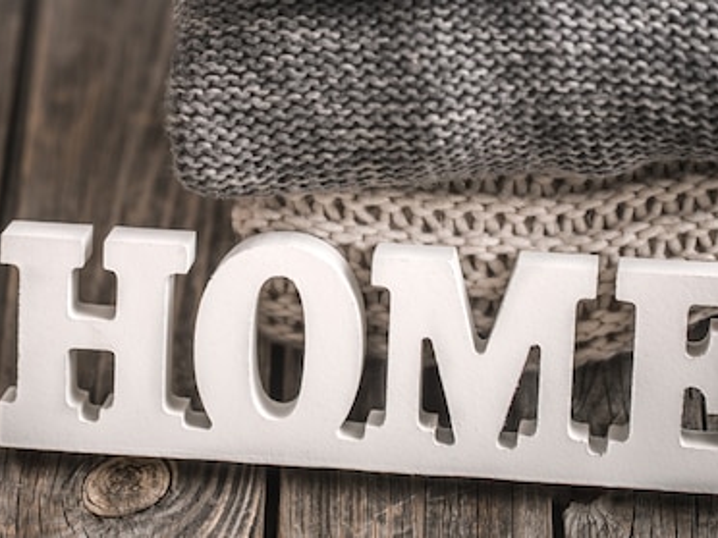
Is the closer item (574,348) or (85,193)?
(574,348)

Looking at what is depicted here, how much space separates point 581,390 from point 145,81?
36 cm

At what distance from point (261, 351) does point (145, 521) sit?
5.0 inches

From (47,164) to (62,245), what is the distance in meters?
0.22

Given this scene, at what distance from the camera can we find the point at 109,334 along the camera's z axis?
27.5 inches

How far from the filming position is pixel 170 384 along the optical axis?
28.3 inches

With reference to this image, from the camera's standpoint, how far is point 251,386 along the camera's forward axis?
697 millimetres

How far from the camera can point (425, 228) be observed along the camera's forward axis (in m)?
0.72

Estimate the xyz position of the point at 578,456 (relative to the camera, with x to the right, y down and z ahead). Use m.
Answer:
(0.10, 0.09, 0.70)

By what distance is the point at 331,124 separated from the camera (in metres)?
0.66

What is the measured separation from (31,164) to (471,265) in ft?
1.02

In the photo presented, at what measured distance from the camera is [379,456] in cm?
71

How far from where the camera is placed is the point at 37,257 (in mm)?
691

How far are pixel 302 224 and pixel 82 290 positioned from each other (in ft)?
0.57

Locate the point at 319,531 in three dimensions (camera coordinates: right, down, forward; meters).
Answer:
(-0.02, 0.13, 0.71)

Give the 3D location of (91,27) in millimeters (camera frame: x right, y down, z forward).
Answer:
(-177, -160, 974)

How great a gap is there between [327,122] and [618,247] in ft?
0.51

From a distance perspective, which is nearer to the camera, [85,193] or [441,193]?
[441,193]

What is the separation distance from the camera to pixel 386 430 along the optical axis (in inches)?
27.6

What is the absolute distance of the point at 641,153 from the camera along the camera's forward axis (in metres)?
0.67
